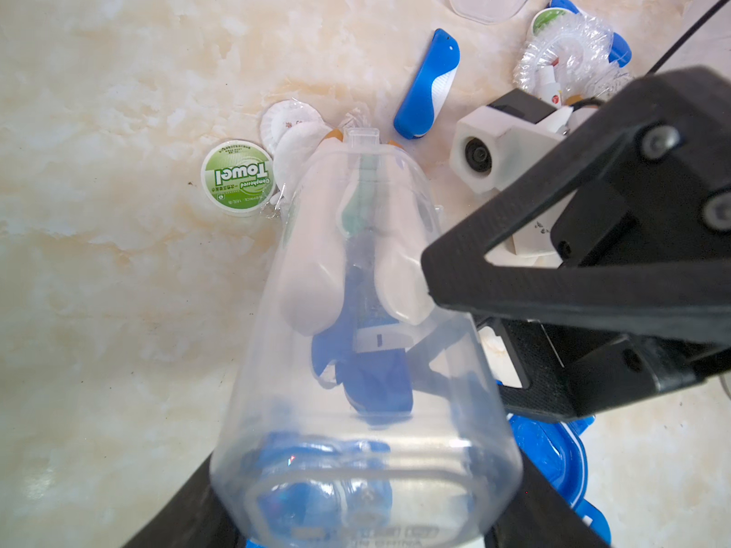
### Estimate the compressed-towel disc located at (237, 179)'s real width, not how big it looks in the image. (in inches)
1.8 inches

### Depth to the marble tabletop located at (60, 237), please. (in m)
0.177 metres

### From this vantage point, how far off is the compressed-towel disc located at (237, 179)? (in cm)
20.5 centimetres

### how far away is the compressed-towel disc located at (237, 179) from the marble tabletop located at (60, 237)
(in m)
0.103 metres

